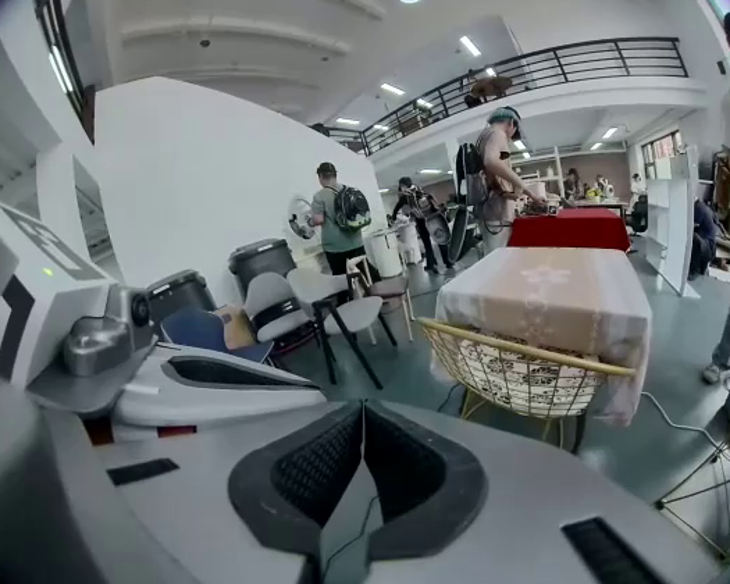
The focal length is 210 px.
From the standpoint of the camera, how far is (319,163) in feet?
9.569

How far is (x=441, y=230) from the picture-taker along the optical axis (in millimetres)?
2774

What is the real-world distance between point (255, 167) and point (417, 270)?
280.0 cm

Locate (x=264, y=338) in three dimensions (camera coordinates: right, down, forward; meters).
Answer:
(-0.682, 0.316, 1.326)

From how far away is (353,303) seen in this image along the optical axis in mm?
1446

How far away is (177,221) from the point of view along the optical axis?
161.1 centimetres

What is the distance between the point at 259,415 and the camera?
0.073 meters

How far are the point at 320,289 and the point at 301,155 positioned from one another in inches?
97.95

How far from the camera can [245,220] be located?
212.6 cm

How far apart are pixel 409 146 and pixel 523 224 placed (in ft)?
14.140

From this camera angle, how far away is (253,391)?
82 mm

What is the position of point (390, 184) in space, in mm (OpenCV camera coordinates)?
(691, -2971, 5409)

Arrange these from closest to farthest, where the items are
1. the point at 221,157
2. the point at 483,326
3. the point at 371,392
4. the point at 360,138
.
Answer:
the point at 483,326 → the point at 371,392 → the point at 221,157 → the point at 360,138

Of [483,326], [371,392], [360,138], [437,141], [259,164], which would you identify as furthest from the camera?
[360,138]

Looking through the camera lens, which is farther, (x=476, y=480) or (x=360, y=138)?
(x=360, y=138)

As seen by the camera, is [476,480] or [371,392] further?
[371,392]

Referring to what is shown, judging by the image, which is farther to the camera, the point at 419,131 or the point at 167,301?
the point at 419,131

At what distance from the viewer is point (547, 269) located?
0.624 m

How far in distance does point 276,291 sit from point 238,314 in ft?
1.168

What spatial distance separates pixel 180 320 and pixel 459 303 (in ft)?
4.892

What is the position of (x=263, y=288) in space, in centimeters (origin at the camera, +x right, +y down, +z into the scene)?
(-82.2, -3.1, 160.0)

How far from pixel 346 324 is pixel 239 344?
87.2 centimetres

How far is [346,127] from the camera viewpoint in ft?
15.128
